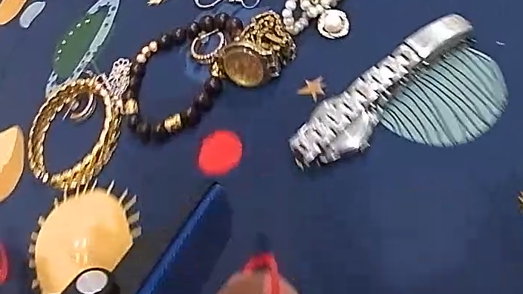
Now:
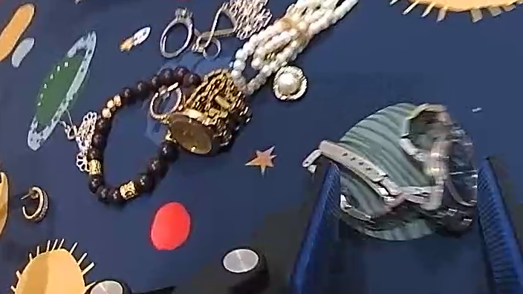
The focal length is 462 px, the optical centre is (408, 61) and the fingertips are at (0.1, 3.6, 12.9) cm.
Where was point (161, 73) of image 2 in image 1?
[200, 20]
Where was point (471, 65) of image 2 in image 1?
[491, 10]
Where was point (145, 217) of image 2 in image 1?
[191, 147]
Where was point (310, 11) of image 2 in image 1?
out of view
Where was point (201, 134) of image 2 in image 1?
[255, 65]
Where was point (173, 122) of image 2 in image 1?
[226, 54]
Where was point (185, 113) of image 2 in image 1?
[240, 45]
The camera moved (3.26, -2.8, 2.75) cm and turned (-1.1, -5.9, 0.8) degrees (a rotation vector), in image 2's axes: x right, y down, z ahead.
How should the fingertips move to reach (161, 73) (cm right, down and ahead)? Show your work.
In image 1: (200, 20)
Lens distortion: too large to triangulate
Depth ~ 18.5 cm
Right of the camera ~ -11.0 cm
Down from the camera ~ 0.6 cm
Offset = (right, down, depth) - fingertips = (-11.0, 0.6, 18.5) - (0.1, 3.6, 12.9) = (-11.1, -3.0, 5.6) cm
Would the fingertips close on that exact spot? no
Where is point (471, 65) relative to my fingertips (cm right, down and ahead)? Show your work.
In image 1: (491, 10)
Lens distortion: small
Corrected for the turn = (491, 10) rotated by (1.1, 5.9, -0.8) degrees = (541, -2)
Shift in x = 541 - 471 = 70 px
Pixels from centre = 541 - 408 = 133 px
Depth = (focal length * move right - pixels from centre * move ahead) / shift = (462 * 3.26 - 133 * 2.75) / 70 = (1506.12 - 365.75) / 70 = 1140.37 / 70 = 16.3 cm
Right of the camera = (x - centre x) * depth / focal length = (471 - 408) * 16.3 / 462 = 2.2 cm
Down from the camera = (y - centre y) * depth / focal length = (65 - 61) * 16.3 / 462 = 0.1 cm
Offset = (right, down, depth) - fingertips = (2.2, 0.1, 16.3) - (0.1, 3.6, 12.9) = (2.1, -3.5, 3.4) cm
Would the fingertips close on that exact spot? no
